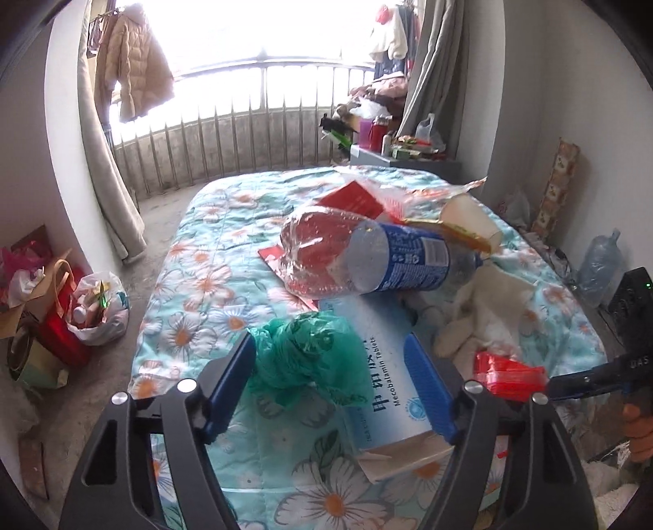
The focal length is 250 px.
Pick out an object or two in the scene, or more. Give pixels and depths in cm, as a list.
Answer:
- blue label (412, 260): 19.3 cm
- long pale blue cardboard box (392, 391): 14.7 cm
- flowery turquoise bedspread (212, 277): 27.0 cm
- scrunched green plastic bag (306, 359): 13.1 cm

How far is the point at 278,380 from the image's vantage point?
15.1 cm

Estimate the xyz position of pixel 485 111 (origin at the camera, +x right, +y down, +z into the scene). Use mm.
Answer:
(919, -943, 1002)

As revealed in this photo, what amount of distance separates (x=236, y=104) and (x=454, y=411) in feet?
7.771

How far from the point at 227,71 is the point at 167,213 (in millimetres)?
1305

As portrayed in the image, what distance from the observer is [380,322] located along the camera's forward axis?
195 millimetres

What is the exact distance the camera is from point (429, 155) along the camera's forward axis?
1150 millimetres

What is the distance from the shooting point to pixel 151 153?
65.24 inches

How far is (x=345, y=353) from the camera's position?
0.390 feet

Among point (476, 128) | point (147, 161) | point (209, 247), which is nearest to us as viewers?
point (209, 247)

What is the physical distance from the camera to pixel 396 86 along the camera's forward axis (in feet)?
4.297

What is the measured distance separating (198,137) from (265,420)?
7.646ft

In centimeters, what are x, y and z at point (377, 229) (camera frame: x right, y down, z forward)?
(3.8, -3.4, 18.4)

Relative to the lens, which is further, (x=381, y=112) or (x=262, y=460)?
(x=381, y=112)

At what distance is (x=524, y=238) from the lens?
115.4 cm

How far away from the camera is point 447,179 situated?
1241mm

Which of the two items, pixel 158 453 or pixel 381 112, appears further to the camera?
pixel 381 112

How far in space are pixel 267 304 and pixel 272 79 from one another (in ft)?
7.413
